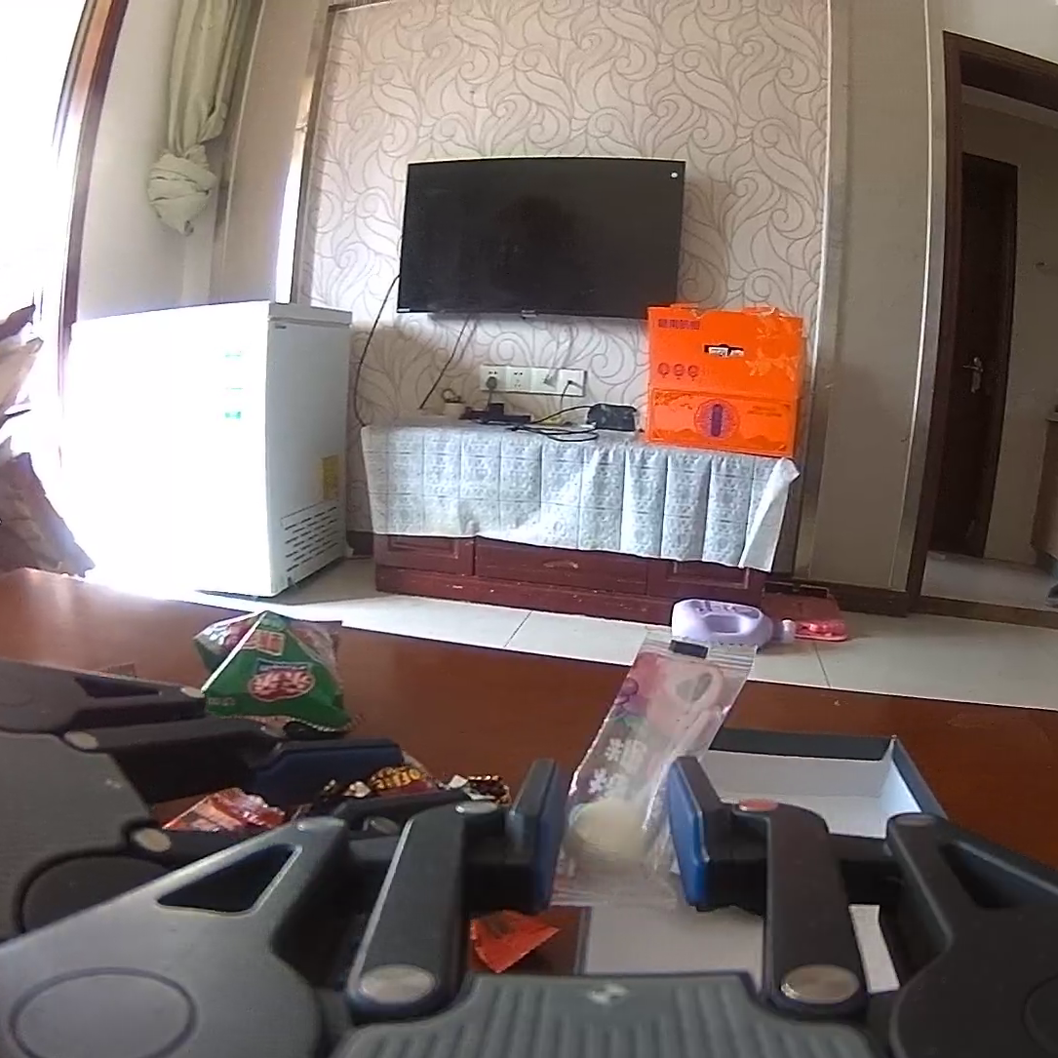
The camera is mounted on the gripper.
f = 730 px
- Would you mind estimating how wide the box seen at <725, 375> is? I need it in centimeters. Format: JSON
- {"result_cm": 40.1}
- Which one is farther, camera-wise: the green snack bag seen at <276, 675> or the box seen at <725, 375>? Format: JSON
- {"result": "box"}
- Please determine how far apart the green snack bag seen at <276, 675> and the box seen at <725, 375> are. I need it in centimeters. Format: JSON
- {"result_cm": 162.5}
